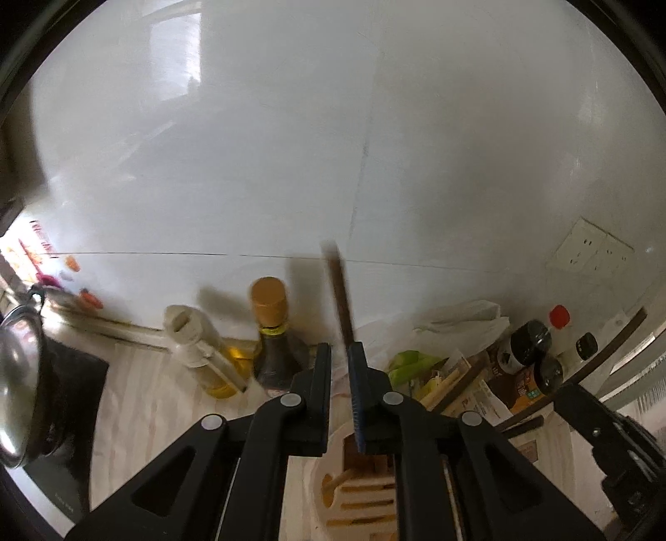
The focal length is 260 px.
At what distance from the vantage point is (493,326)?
27.6cm

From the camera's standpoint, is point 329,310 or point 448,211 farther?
point 329,310

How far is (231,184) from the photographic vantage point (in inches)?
6.87

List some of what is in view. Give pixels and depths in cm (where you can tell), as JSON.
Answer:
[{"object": "orange-capped bottle", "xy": [271, 333], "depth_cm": 22.7}, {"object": "pale oil bottle", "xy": [200, 346], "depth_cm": 23.5}, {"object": "thin dark chopstick", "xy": [339, 291]}, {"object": "wooden utensil holder", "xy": [358, 495], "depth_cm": 13.9}]

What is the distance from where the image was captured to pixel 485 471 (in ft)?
0.143

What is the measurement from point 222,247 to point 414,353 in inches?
9.71

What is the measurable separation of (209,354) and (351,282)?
0.169 m

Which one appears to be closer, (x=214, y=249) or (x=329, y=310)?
(x=214, y=249)

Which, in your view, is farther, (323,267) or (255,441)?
(323,267)

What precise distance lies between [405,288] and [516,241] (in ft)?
0.451

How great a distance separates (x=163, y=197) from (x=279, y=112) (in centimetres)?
12.5

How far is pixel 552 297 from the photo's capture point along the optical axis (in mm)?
302

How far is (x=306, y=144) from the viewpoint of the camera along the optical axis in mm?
154

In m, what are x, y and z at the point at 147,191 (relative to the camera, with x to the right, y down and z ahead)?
(-0.165, -0.079, 0.167)

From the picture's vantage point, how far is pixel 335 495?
5.41 inches

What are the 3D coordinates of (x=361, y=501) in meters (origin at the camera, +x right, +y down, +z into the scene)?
(0.018, 0.161, 0.136)

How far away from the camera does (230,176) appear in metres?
0.169

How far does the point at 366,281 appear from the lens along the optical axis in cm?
26.6
